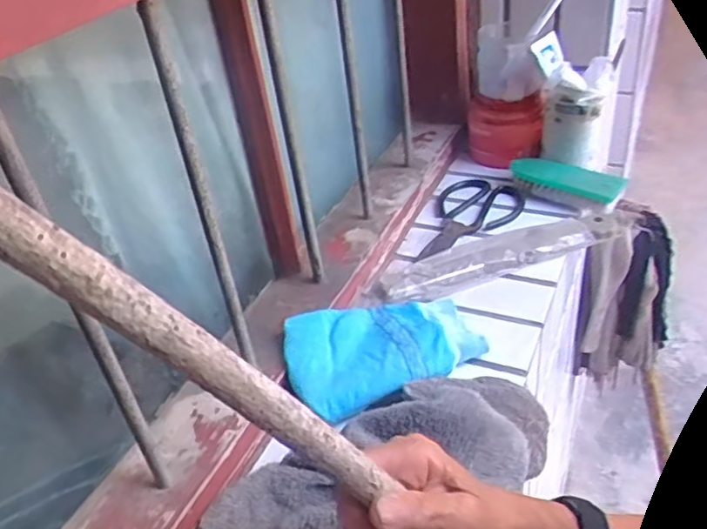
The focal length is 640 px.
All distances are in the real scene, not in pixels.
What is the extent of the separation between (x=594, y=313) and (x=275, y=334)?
2.155 feet

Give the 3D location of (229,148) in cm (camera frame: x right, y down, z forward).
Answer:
(-11.7, -11.0, 60.5)

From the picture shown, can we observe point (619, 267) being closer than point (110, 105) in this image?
No

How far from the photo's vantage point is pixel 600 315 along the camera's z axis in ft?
3.516

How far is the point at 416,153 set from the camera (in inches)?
35.01

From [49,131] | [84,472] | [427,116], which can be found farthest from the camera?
[427,116]

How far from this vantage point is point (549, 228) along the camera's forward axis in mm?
744

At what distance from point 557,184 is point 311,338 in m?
0.395

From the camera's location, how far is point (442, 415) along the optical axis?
471 mm

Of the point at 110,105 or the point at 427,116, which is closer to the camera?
the point at 110,105

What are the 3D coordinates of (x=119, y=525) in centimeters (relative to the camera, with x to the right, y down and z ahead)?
(-16.8, 18.7, 46.0)

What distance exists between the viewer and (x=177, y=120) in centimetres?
43.2

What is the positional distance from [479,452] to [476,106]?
54.5cm

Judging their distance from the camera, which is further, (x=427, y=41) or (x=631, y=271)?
(x=427, y=41)

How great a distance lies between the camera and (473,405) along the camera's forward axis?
0.479 m

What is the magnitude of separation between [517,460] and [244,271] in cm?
33.1

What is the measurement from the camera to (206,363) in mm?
235

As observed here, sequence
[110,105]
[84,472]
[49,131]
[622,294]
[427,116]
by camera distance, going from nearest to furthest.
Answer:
[49,131] < [110,105] < [84,472] < [427,116] < [622,294]

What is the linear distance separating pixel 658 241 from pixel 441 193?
0.413m

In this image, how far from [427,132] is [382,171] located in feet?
0.434

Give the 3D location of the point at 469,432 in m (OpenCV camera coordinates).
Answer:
(0.086, 0.124, 0.472)

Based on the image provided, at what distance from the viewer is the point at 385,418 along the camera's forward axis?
0.488 meters

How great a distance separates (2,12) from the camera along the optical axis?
0.276 metres
